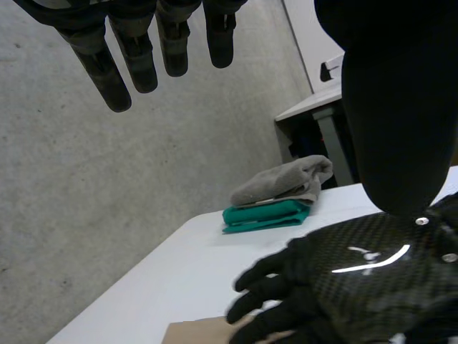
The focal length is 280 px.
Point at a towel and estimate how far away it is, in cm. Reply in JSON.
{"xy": [287, 213], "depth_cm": 59.9}
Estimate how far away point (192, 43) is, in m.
1.188
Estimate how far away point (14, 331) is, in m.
0.522
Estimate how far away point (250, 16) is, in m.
1.733
